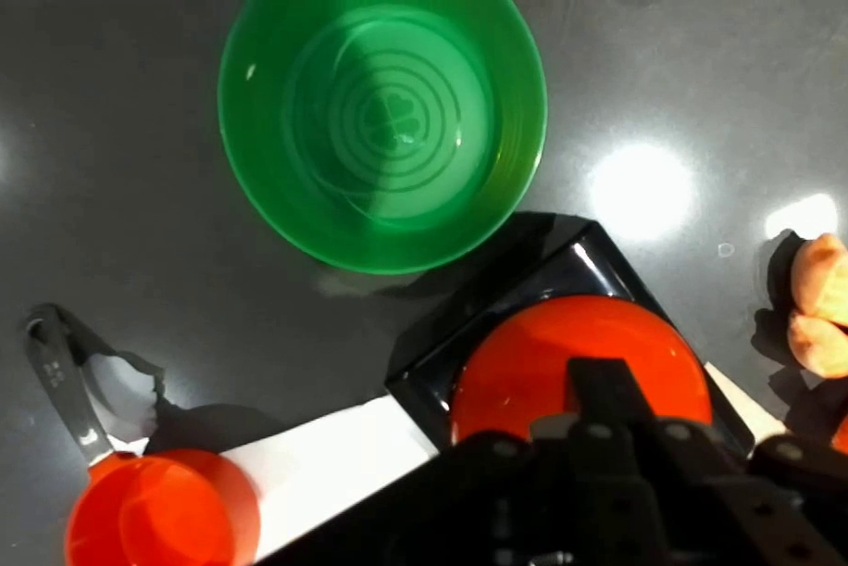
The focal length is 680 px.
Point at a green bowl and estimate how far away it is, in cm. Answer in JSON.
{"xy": [387, 121], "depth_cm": 29.1}
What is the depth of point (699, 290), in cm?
31.7
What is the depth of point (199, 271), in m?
0.307
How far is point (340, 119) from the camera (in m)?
0.290
